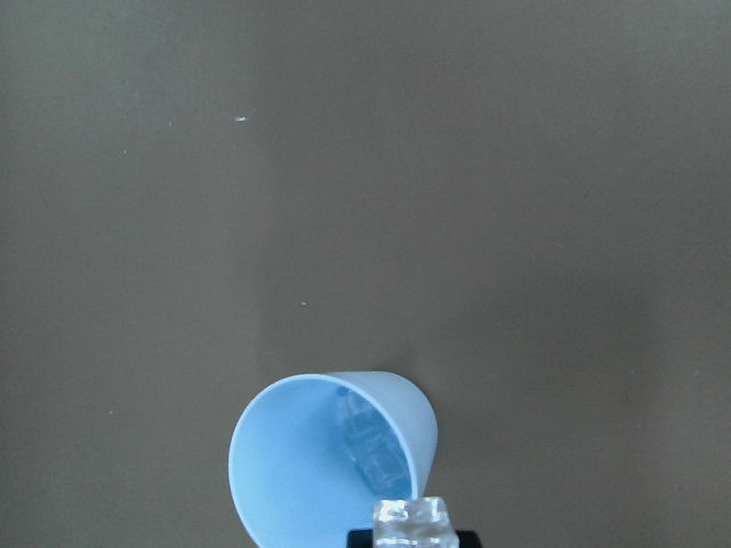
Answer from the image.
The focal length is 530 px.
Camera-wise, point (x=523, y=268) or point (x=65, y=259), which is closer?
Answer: Point (x=523, y=268)
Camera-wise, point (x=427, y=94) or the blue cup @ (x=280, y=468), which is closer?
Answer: The blue cup @ (x=280, y=468)
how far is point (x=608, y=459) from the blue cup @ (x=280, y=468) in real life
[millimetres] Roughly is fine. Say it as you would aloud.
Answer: One hundred forty-five millimetres
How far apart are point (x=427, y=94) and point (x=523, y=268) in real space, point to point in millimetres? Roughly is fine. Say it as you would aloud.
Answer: One hundred two millimetres
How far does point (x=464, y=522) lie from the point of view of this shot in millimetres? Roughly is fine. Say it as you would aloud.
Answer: Two hundred fifty-five millimetres
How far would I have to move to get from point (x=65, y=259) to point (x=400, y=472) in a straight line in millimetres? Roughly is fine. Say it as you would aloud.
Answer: Two hundred fifty-seven millimetres
